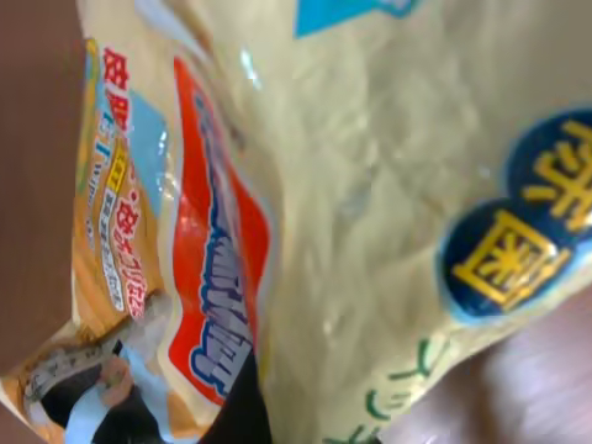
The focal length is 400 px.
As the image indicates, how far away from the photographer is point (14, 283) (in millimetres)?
327

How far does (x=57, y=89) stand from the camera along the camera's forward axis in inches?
14.10

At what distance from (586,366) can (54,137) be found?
1.994 ft

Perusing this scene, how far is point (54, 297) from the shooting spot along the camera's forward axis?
33.2cm

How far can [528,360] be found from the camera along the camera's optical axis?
1.437ft

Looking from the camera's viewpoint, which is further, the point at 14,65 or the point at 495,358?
the point at 495,358

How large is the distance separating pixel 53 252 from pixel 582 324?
0.563 metres

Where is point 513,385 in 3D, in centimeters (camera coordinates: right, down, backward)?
(23.5, 17.7, -43.0)

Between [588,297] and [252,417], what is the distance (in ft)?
1.779

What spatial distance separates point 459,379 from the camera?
415mm

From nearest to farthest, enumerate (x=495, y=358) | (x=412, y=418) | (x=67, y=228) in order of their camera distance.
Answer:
(x=67, y=228)
(x=412, y=418)
(x=495, y=358)

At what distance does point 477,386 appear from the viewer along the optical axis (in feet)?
1.374

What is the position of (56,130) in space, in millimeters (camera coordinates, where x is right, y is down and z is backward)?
(-214, -82, -353)

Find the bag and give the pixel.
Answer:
(366, 185)

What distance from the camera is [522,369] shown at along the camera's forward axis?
43.5 cm

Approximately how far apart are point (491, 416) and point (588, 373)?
0.139m

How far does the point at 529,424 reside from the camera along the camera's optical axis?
1.404 feet

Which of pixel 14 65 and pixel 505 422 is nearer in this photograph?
pixel 14 65
